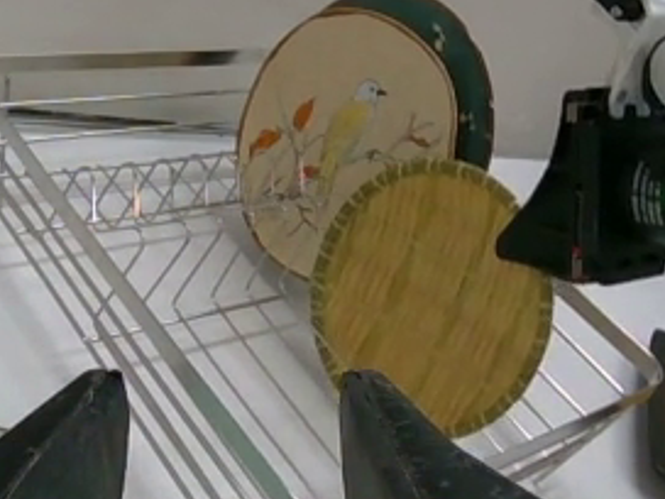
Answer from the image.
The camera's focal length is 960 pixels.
### Compute the norm of the vector from the surface at <517, 84> to the tan bird plate at <345, 130>. I need it in m. Return JSON.
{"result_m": 0.434}

### Work out which of the surface at <394, 143> and the surface at <519, 130> is closer to the camera. Return JSON.
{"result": "surface at <394, 143>"}

### Distance, the surface at <118, 40> to the surface at <240, 214>? I need it in m. Return JSON.
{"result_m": 0.181}

### Point to the teal round plate, then give the depth in m. Return JSON.
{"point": [448, 35], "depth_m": 0.642}

